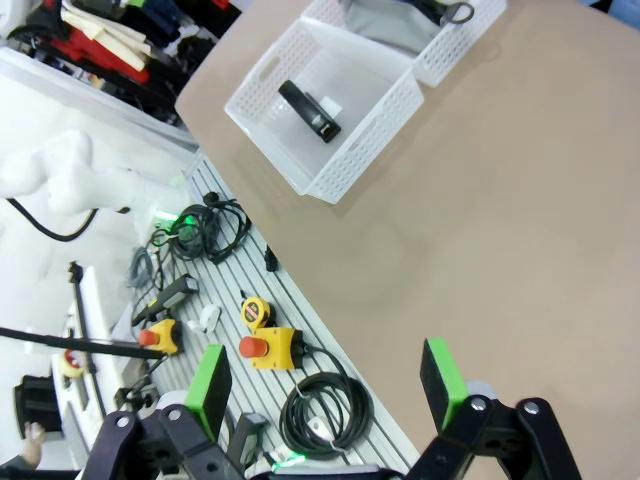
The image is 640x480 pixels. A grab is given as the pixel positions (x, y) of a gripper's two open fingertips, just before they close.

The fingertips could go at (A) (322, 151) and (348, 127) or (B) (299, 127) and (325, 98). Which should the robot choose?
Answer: B

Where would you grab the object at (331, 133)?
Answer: [[299, 121], [323, 99]]

